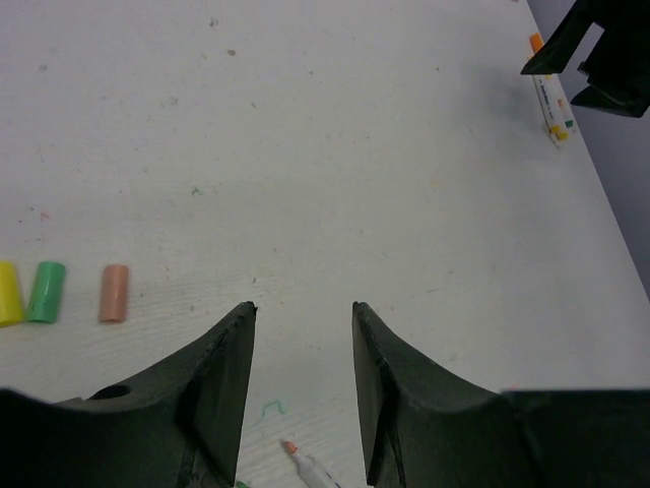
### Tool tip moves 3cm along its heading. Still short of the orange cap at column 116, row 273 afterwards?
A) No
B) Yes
B)

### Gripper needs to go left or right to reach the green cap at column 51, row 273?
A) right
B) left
B)

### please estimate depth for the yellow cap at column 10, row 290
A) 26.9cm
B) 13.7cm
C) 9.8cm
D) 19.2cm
D)

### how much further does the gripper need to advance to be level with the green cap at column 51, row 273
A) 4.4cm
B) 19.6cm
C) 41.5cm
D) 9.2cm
A)

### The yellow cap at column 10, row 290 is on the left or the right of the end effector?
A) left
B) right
A)

